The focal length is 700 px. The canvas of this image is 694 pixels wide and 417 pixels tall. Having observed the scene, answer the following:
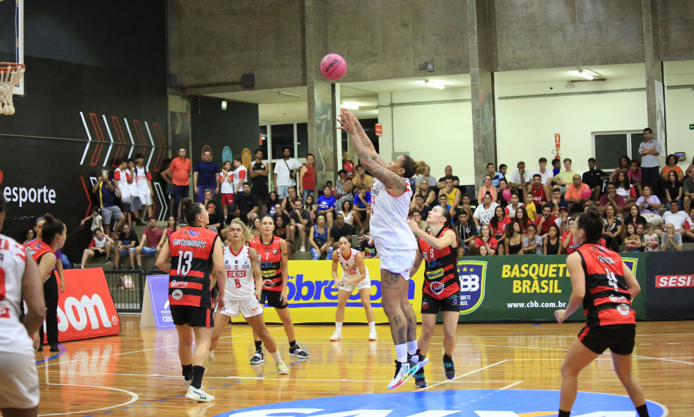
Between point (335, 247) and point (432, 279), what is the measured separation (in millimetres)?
8217

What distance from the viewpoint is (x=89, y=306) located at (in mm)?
14203

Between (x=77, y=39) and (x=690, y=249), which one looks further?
(x=77, y=39)

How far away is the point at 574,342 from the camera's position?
5.24 metres

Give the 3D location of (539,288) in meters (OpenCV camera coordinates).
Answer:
(3.77, 1.56, 13.80)

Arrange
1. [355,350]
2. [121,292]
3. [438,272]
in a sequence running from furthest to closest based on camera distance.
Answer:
[121,292] > [355,350] > [438,272]

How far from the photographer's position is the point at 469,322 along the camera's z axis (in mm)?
14250

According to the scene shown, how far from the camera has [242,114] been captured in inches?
1061

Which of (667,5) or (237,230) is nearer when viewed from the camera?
(237,230)

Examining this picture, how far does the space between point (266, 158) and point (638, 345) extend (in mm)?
23715

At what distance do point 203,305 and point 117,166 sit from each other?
15352 mm

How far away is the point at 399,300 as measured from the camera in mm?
7078

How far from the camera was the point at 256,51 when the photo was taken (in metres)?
23.3

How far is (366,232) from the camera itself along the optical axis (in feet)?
59.9

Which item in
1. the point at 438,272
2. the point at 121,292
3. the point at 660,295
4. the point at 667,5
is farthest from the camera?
the point at 667,5

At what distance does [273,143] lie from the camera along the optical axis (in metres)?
32.9

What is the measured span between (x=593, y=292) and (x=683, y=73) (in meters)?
20.8

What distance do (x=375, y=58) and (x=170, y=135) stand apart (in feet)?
24.3

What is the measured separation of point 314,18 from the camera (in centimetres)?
2217

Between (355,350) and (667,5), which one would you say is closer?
(355,350)

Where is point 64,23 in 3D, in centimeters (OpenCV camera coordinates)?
(-827, -541, 2061)

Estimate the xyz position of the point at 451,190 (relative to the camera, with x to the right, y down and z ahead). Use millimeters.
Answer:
(2768, -469, 18672)

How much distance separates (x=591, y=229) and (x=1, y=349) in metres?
4.03
